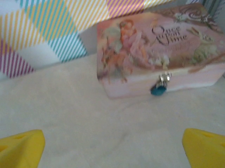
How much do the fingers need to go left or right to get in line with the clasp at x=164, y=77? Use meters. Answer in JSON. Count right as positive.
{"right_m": 0.094}
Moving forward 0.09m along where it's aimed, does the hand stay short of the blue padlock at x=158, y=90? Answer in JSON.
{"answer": true}
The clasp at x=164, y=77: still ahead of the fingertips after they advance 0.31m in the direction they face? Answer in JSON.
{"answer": false}
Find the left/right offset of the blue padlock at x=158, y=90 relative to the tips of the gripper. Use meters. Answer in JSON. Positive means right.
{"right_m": 0.093}
